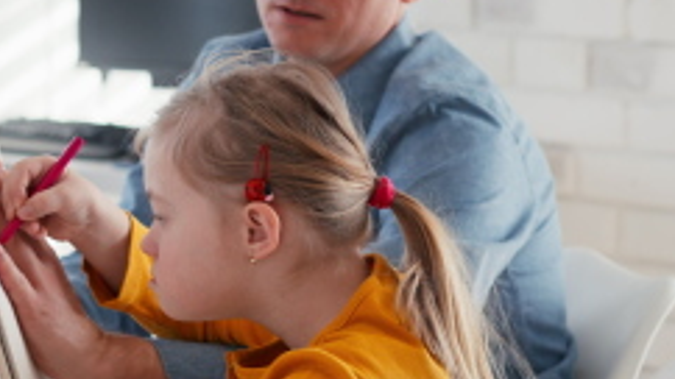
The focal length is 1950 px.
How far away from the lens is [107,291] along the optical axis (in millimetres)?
2009

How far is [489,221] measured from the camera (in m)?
1.89

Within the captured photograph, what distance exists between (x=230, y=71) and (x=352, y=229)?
18 cm

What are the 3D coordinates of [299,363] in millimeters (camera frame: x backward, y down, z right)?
(-1523, 136, -30)

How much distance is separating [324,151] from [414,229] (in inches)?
4.0

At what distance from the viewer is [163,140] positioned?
5.50 ft

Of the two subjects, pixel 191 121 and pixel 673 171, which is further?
pixel 673 171

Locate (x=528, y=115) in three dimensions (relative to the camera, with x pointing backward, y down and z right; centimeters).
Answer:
(-294, -11, 29)

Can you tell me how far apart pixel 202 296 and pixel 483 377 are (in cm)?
25

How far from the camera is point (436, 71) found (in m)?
2.02

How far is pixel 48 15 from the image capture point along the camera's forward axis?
14.1ft

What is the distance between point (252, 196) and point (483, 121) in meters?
0.41

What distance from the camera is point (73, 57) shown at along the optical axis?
14.3 feet

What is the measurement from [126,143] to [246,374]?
191 cm

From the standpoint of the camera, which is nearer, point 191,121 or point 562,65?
point 191,121

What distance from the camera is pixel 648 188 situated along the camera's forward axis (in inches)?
110

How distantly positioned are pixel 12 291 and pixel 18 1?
8.49ft

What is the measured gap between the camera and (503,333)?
194 cm

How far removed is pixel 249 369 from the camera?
5.75 feet

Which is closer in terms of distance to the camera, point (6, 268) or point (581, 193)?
point (6, 268)

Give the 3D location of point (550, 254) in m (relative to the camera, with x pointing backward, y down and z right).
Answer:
(-2.01, 0.07, 0.22)
